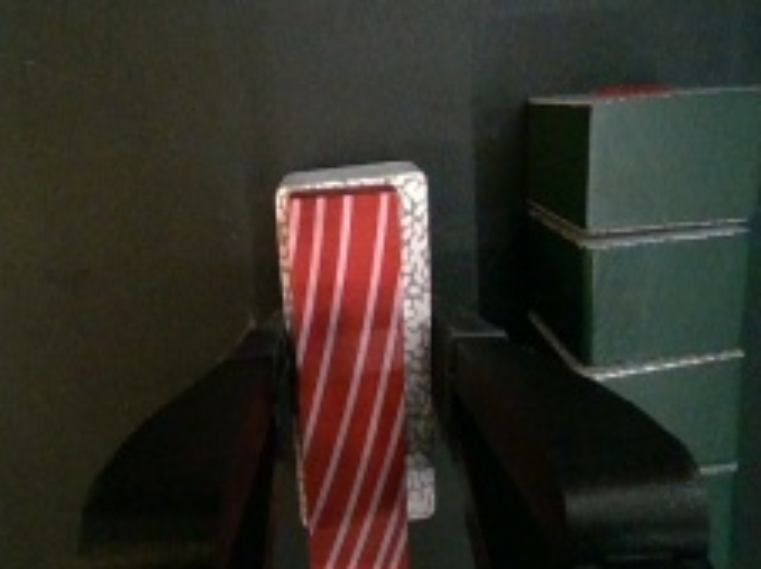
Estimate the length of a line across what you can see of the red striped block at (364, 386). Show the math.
Actual size ~ 2.3 cm
Opposite edges: (303, 388), (403, 386)
Size in the image = sqrt((403 - 303)**2 + (388 - 386)**2) = 100 px
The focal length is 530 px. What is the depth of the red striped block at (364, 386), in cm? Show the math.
Distance from the camera = focal length * actual size / size in the image = 530 * 2.3 / 100 = 12.2 cm
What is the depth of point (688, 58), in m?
0.14
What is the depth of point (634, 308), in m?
0.12
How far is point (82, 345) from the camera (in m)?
0.15
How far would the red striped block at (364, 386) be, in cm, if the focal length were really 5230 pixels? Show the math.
Distance from the camera = focal length * actual size / size in the image = 5230 * 2.3 / 100 = 120.3 cm
